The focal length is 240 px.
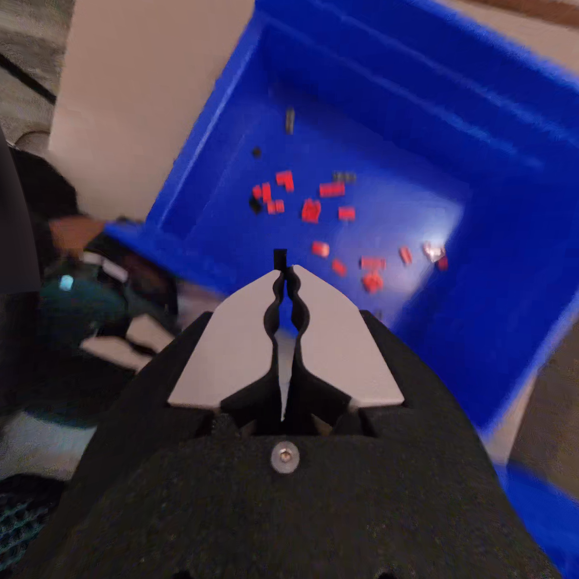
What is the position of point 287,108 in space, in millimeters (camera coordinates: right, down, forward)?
(-2, -181, 242)

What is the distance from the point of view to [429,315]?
24.5 cm

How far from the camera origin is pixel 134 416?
0.199 feet

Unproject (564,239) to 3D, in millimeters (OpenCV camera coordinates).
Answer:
(188, -34, 166)

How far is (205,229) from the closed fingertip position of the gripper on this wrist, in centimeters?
14.7

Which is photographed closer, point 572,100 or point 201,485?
point 201,485

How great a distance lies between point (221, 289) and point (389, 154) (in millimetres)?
213

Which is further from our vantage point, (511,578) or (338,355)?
(338,355)

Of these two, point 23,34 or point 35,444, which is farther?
point 23,34

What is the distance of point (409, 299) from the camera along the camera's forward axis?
0.810 ft

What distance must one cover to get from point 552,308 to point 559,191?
0.101 metres

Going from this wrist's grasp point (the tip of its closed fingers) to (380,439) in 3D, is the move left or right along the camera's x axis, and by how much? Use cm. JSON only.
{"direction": "right", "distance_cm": 2.1}

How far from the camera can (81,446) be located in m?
0.275

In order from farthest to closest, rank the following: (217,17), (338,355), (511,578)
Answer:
(217,17), (338,355), (511,578)

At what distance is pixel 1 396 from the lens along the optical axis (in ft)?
0.344

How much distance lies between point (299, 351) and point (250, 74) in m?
0.243

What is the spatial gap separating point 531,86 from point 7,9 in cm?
169.5

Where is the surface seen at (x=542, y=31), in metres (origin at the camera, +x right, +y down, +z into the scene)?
(0.245, -0.251, 0.236)

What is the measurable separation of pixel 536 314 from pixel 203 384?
0.680ft

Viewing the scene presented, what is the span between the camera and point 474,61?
0.153 meters

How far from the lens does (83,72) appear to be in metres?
0.247

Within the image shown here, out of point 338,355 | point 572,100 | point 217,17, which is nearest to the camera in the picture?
point 338,355

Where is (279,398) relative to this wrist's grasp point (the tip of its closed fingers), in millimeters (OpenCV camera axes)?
(-10, 131, 126)

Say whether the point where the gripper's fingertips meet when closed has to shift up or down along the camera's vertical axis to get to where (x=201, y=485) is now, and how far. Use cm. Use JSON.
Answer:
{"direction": "down", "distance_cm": 4.7}

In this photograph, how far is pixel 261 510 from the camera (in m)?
0.043

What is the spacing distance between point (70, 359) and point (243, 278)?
196 mm

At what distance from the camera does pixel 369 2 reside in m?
0.152
